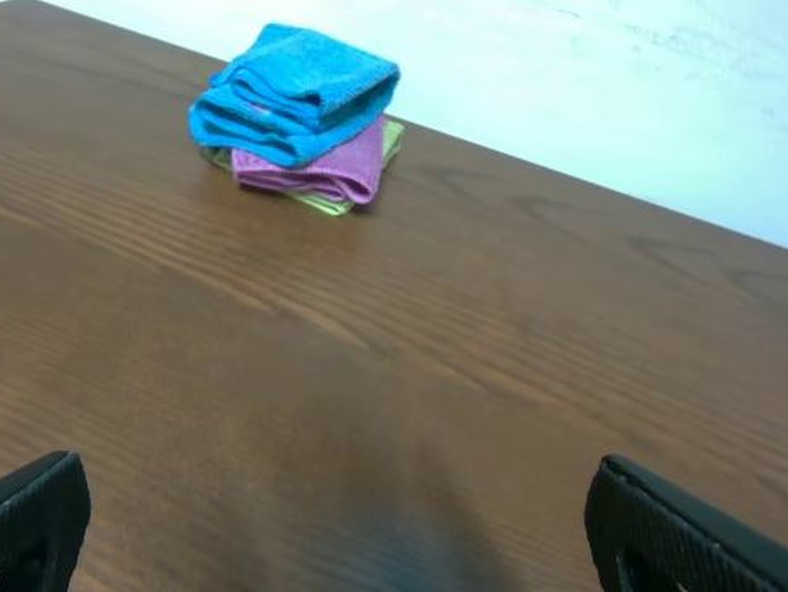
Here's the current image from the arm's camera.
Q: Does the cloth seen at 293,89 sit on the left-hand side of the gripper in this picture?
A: yep
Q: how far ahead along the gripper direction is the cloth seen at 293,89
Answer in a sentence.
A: It's 34.6 centimetres.
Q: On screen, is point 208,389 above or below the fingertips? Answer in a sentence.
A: In the frame, point 208,389 is above the fingertips.
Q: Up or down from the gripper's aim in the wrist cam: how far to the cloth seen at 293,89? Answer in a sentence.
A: Move 2.9 centimetres up.
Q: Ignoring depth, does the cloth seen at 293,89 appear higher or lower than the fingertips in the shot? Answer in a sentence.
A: In the shot, the cloth seen at 293,89 appears higher than the fingertips.
